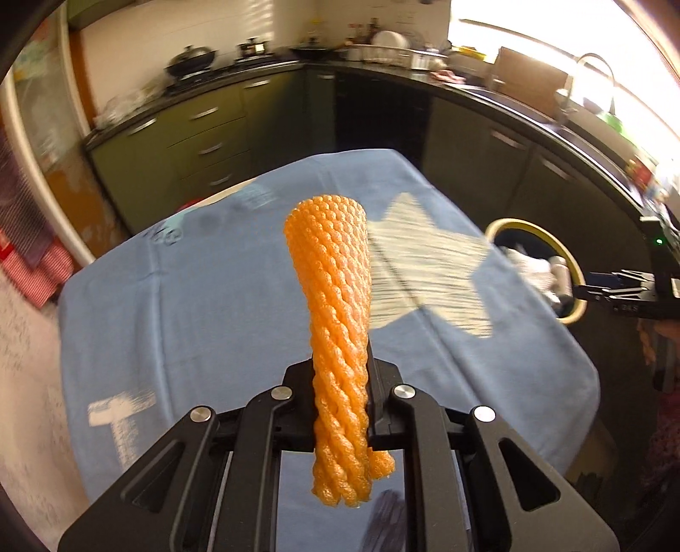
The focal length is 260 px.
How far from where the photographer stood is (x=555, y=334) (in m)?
0.230

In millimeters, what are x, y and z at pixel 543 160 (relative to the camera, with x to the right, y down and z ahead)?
(606, -353, 525)

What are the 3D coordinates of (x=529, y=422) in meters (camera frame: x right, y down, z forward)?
(0.190, 0.140, 0.177)

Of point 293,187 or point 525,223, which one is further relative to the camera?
point 525,223

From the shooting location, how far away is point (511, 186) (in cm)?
68.4

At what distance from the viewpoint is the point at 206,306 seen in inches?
10.27

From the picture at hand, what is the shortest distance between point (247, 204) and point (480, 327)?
1.082 ft

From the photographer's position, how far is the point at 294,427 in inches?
2.66

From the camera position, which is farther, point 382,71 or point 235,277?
point 382,71

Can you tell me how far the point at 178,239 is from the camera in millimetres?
307

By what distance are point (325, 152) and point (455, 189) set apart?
93.4 cm

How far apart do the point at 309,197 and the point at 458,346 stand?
27.0 centimetres

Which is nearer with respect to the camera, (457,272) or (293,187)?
(457,272)

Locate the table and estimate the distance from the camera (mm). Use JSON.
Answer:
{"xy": [179, 306], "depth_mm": 260}

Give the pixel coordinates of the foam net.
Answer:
[336, 323]

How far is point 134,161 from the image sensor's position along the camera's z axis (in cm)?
94.4

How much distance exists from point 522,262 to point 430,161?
716mm

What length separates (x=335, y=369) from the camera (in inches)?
2.98

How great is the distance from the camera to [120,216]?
1.075 m
